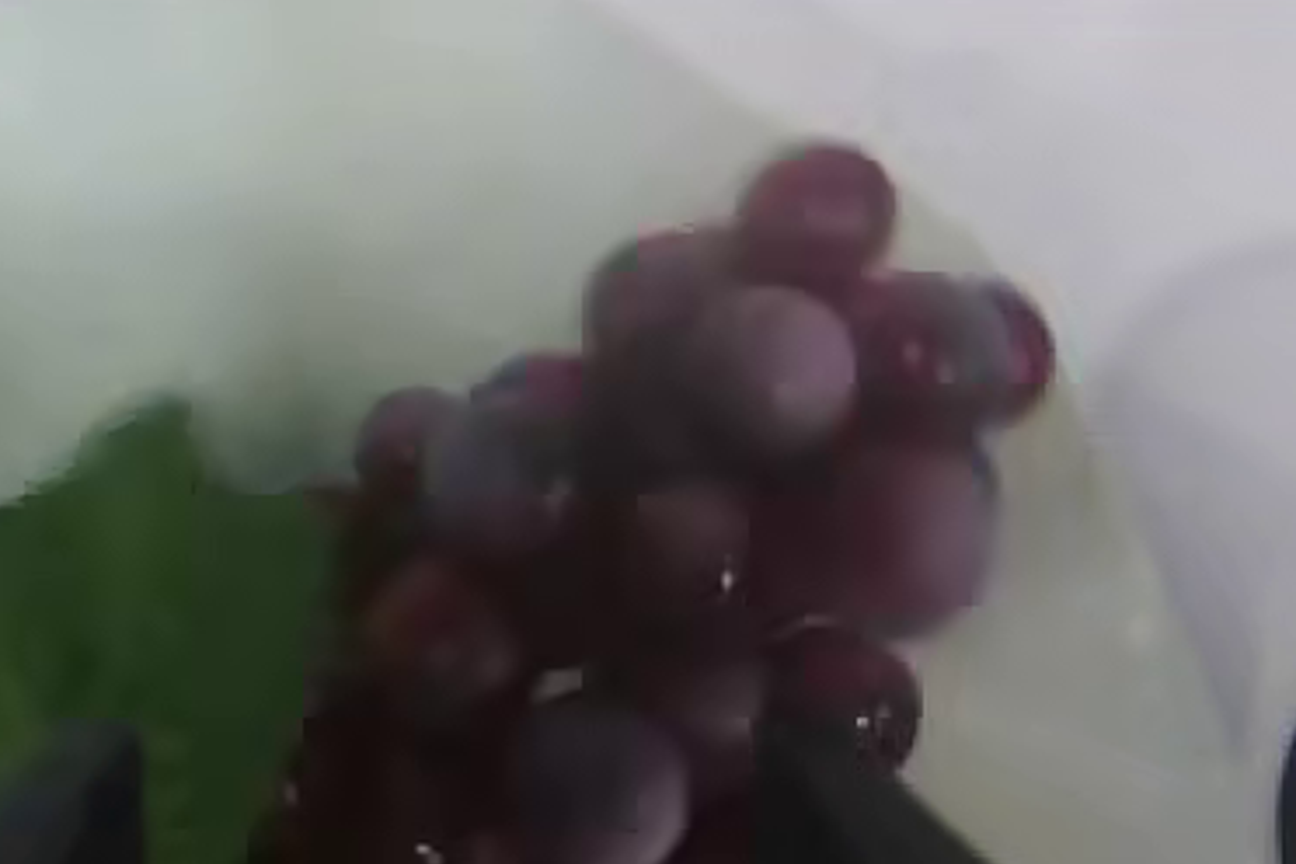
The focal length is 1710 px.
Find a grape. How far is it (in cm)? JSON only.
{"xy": [597, 778], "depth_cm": 17.3}
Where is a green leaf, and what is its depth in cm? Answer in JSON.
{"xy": [148, 597], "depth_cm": 20.3}
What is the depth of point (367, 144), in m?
0.236
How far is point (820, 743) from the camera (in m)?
0.112
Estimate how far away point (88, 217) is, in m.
0.233
